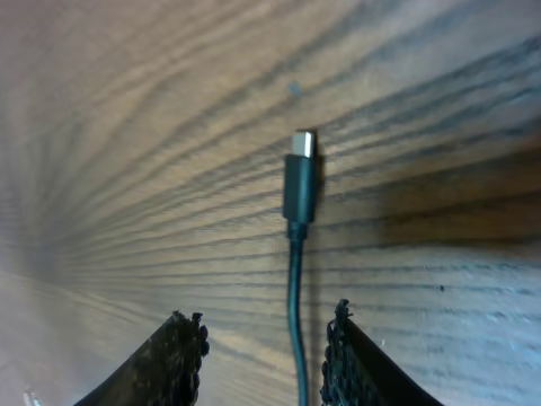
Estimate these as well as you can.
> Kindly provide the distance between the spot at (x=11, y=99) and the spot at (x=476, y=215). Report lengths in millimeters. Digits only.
279
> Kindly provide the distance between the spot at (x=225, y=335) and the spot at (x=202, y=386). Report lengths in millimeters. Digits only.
64
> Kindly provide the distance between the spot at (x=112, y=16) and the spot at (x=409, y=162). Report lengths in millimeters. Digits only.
132
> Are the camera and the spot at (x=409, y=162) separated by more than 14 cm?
no
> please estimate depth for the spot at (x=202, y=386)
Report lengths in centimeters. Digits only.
22.5
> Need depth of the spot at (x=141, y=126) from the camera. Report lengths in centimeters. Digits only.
16.4
